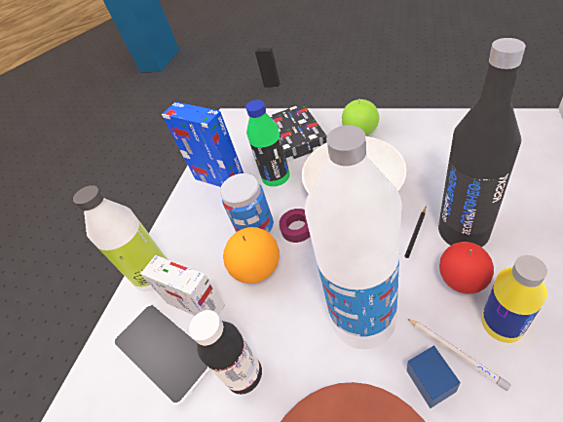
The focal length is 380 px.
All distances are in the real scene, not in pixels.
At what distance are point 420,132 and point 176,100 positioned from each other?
173.3 centimetres

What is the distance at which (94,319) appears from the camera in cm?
136.2

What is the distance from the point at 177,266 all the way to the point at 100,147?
5.591 feet

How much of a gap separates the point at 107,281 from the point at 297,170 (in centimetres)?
101.9

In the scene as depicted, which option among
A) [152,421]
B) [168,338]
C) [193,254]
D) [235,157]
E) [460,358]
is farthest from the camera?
[235,157]

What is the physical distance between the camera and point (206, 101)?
6.899 feet

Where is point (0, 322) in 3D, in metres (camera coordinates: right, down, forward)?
(-0.936, 0.366, 1.435)

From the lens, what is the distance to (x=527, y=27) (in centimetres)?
200.3

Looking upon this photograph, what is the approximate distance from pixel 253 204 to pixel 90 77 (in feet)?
8.00

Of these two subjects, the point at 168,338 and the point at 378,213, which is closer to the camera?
the point at 378,213

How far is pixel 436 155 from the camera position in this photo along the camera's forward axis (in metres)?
0.68

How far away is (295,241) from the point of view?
615 millimetres

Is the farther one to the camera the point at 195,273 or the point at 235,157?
the point at 235,157

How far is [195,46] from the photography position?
2.58 meters

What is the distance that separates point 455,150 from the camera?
1.440 ft

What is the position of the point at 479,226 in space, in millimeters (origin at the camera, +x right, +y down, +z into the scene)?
(270, 21, 500)

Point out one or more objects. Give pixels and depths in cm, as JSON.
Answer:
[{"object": "pencil", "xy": [415, 234], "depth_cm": 57.3}, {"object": "bottle", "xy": [515, 299], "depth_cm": 39.0}]

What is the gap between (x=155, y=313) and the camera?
58.2 cm
